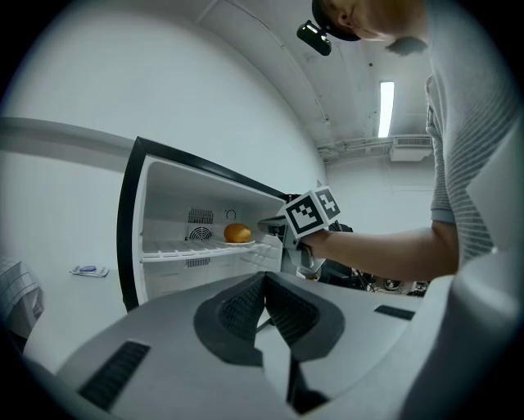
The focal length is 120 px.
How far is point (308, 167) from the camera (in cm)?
232.6
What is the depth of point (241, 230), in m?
0.352
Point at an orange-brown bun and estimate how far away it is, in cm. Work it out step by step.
Location: (237, 234)
Edge pixels: (223, 233), (250, 233)
Size in the image = 250 - 223 = 27 px
Actual size ≈ 8.1 cm
Distance = focal length * actual size / size in the image = 120 * 8.1 / 27 = 36.0 cm
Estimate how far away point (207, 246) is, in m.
0.306
